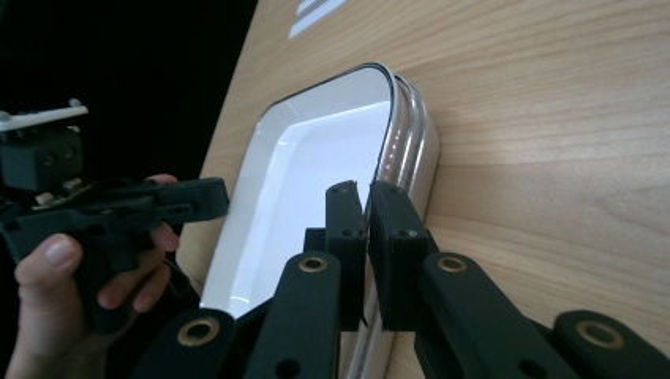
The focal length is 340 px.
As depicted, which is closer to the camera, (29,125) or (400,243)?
(400,243)

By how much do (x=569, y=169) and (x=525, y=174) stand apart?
1.3 centimetres

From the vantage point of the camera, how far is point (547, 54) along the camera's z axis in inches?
4.47

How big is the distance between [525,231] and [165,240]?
0.746 feet

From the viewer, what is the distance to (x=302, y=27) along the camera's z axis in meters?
0.309

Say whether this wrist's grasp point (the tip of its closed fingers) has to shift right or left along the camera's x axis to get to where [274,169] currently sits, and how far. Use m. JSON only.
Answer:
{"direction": "left", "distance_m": 0.050}

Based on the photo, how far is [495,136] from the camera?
121 millimetres

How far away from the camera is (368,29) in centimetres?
21.4

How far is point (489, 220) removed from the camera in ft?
0.375

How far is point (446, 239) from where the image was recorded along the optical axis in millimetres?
125

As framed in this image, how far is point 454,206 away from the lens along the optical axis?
4.99 inches

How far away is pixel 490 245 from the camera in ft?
0.365

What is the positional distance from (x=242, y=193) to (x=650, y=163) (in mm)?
205

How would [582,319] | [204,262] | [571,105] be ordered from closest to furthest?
[582,319]
[571,105]
[204,262]

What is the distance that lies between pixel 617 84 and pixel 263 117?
18.5 centimetres

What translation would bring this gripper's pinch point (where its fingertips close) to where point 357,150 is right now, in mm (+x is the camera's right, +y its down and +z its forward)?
(3, -25, 58)

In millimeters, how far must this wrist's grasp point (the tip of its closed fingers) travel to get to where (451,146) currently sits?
50

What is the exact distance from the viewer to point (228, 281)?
0.742ft

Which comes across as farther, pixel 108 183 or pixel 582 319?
pixel 108 183

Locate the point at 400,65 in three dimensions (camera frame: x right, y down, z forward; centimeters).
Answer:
(3.4, -6.4, 17.6)

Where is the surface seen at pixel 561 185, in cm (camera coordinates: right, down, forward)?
(6.6, -0.1, 9.9)

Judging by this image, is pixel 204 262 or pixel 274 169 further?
pixel 204 262

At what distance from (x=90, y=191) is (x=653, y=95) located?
28.7 cm

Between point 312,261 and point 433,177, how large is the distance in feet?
0.280

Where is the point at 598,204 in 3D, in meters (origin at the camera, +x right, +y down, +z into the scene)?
(0.070, 0.004, 0.090)

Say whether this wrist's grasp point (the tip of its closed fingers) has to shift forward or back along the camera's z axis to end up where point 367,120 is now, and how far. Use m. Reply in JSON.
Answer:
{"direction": "forward", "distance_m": 0.059}

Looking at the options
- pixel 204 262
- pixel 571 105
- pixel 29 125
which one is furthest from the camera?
pixel 204 262
